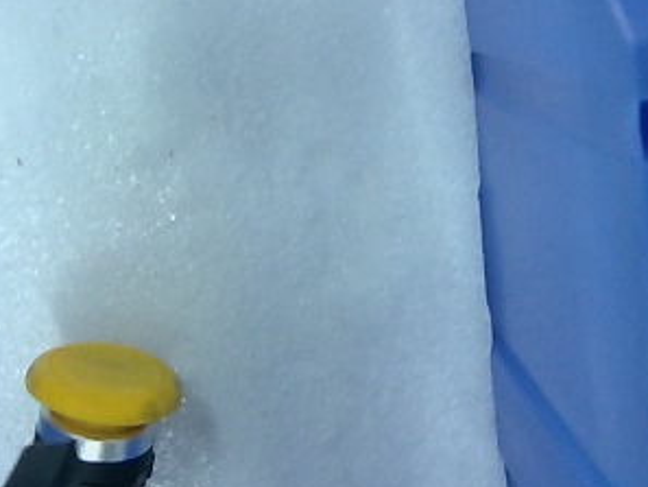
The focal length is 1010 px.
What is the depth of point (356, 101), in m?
0.270
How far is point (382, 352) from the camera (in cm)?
27.8
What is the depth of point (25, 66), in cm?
26.5
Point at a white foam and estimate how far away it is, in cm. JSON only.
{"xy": [158, 119], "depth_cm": 26.8}
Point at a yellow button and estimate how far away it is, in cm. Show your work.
Position in the image: (101, 389)
Edges: (31, 392), (180, 392)
Size in the image = 180 - 31 = 149 px
Actual size: about 3.6 cm
Depth = focal length * actual size / size in the image = 1010 * 3.6 / 149 = 24.4 cm
